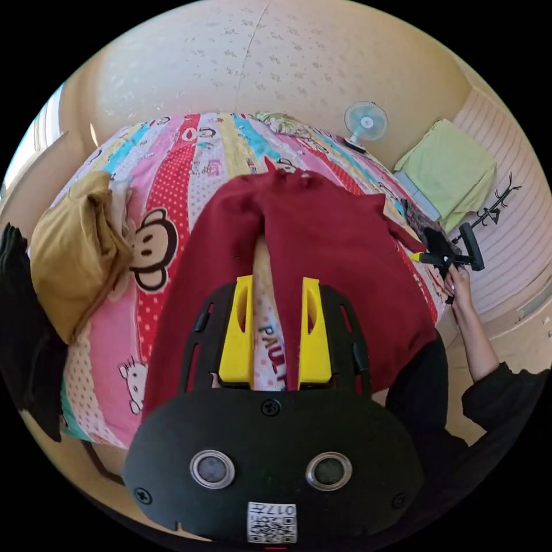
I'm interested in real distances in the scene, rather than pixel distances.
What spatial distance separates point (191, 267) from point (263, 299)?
136 millimetres

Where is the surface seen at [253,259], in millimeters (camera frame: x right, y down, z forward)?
(-44, -41, 292)

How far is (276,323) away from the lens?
0.240 m

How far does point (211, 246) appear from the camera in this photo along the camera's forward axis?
0.910ft

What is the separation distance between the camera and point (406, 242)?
19.04 inches

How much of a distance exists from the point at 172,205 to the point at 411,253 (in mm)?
766

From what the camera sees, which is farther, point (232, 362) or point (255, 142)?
point (255, 142)

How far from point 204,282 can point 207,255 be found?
0.166 ft

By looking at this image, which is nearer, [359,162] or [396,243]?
[396,243]

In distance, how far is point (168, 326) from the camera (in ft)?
0.643

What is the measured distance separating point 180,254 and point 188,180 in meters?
0.256

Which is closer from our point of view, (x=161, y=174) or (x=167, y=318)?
(x=167, y=318)

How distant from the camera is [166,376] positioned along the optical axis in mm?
165

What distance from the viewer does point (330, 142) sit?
0.919 m

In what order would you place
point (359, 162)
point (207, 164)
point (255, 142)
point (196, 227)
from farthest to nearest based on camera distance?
1. point (359, 162)
2. point (255, 142)
3. point (207, 164)
4. point (196, 227)

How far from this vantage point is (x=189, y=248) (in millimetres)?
265

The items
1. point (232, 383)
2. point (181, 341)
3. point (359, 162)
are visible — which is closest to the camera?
point (232, 383)

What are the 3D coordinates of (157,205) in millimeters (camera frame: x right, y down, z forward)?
(-278, -177, 291)

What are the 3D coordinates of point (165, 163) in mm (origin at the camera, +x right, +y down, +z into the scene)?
(-365, -386, 365)

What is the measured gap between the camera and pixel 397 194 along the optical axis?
75.5 centimetres

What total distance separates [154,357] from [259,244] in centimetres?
26.2

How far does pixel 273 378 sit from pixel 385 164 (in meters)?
2.463

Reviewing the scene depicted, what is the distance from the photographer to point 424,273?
447 millimetres
